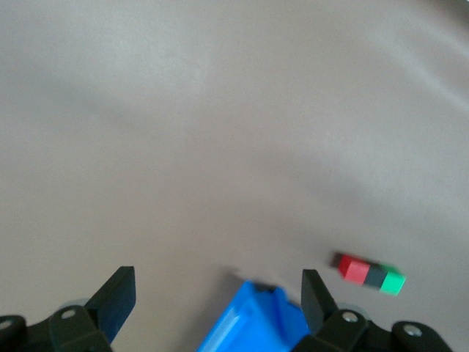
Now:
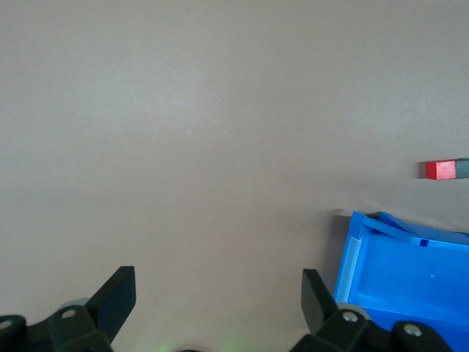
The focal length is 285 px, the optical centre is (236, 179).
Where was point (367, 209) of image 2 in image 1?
[265, 278]
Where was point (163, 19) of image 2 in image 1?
out of view
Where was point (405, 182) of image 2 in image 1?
[315, 266]
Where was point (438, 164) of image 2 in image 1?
[353, 262]
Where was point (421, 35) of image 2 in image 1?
[395, 118]
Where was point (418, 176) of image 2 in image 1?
[330, 264]
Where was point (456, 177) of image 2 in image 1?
[364, 281]
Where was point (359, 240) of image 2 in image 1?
[237, 317]
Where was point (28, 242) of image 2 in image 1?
out of view
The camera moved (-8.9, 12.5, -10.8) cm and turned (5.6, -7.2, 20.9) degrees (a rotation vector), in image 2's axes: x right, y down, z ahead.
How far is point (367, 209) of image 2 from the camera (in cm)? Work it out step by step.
In image 1: (265, 278)
Lens distortion: small
With the camera's turn undone = (265, 278) rotated by (-5.6, 7.2, -20.9) degrees = (344, 288)
Parallax in y = 288 − 209 = 79 px
Pixels from centre = 288 − 179 = 109 px
Depth = (focal length × move down − pixels from centre × move ahead) / parallax = (285 × 12.5 − 109 × (-10.8)) / 79 = (3562.5 − (-1177.2)) / 79 = 4739.7 / 79 = 60.0 cm
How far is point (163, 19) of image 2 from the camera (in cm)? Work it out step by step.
In image 1: out of view, so can't triangulate
Depth by eye ≈ 57.3 cm
